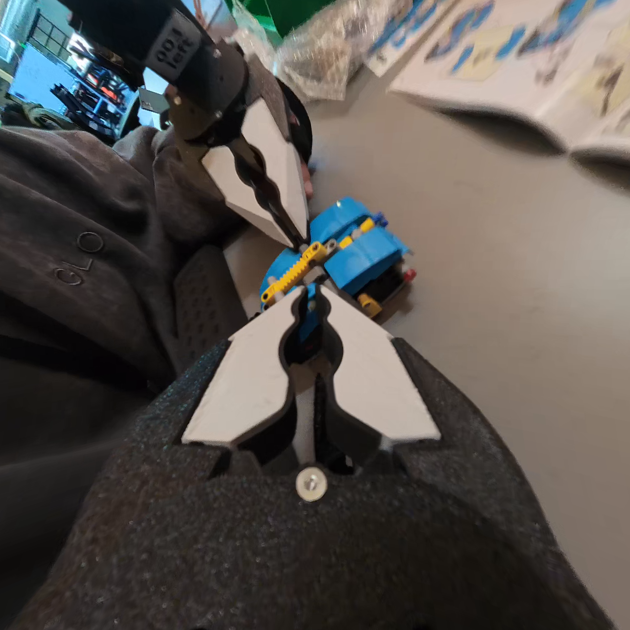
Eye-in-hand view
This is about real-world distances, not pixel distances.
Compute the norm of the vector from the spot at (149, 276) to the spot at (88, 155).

Around 160 mm.

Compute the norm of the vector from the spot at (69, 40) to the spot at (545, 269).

Around 6438 mm.

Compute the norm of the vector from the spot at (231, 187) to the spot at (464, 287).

Around 175 mm.

